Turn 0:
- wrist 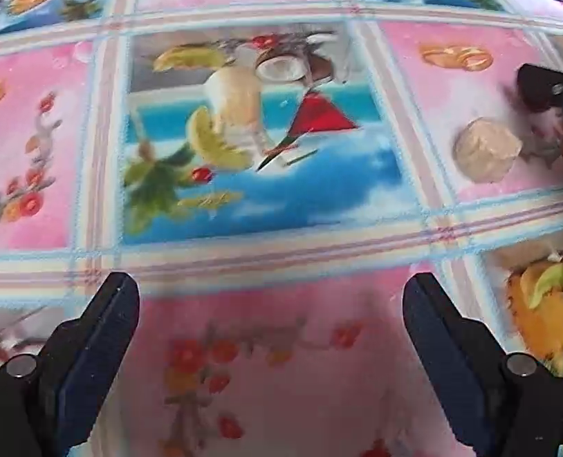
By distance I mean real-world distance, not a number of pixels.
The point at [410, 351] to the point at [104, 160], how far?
about 14.8 centimeters

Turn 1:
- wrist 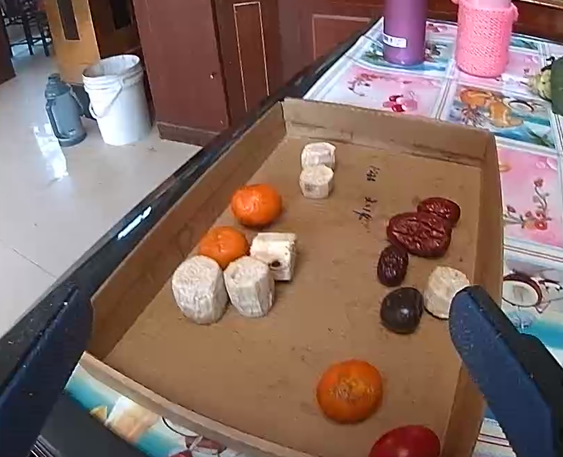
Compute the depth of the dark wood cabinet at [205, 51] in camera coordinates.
about 150.8 centimeters

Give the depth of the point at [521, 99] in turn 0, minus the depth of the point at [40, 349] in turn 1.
14.0 centimeters

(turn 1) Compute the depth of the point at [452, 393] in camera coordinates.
about 20.3 centimeters

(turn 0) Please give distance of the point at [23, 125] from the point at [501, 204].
about 23.5 centimeters

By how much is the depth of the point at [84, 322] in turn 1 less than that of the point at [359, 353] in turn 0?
5.1 centimeters

